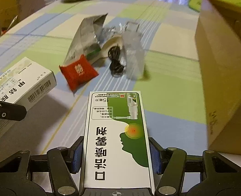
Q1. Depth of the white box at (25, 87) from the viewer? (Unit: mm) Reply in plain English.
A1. Maybe 185 millimetres.

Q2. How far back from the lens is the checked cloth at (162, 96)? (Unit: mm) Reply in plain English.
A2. Roughly 271 millimetres.

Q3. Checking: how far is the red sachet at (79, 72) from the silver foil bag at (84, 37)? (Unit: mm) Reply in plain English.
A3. Around 82 millimetres.

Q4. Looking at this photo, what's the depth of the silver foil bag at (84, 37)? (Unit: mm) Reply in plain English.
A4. 310 millimetres or so.

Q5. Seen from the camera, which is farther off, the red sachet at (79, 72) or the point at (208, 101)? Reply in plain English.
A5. The red sachet at (79, 72) is more distant.

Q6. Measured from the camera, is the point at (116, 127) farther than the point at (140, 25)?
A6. no

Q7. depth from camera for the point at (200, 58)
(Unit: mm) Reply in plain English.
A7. 331 millimetres.

